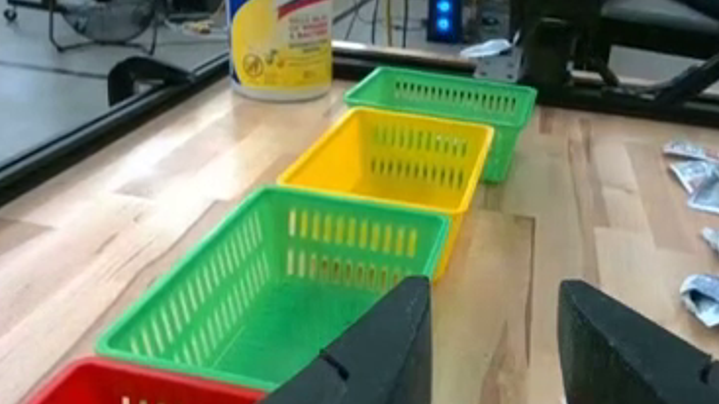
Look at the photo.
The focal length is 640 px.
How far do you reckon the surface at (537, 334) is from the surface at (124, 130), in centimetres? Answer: 40.6 cm.
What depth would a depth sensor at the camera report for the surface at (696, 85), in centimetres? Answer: 70.0 cm.
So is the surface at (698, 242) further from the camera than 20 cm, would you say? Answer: Yes.
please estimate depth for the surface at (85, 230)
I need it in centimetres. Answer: 44.5 cm.
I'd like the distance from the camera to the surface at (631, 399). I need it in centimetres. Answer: 7.3 cm.
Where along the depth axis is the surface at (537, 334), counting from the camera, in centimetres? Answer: 35.6 cm.
